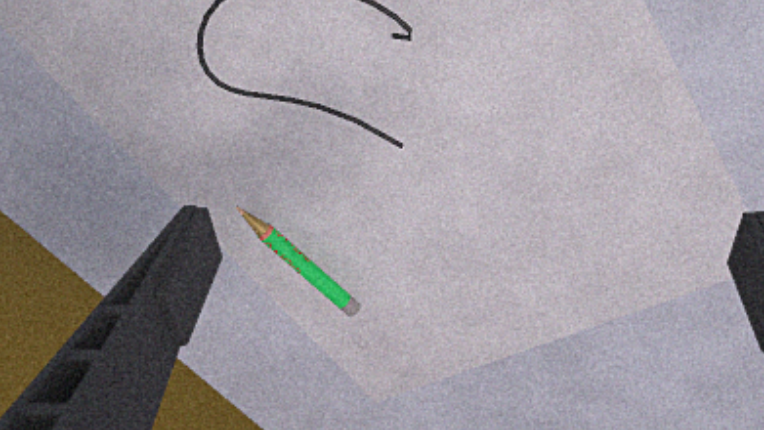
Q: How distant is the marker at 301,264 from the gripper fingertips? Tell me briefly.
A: Distance from the fingertips to the marker at 301,264: 41.9cm.
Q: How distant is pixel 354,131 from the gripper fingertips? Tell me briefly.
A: Distance from the fingertips to pixel 354,131: 34.6cm.
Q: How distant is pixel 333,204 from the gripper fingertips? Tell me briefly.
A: Distance from the fingertips to pixel 333,204: 38.7cm.
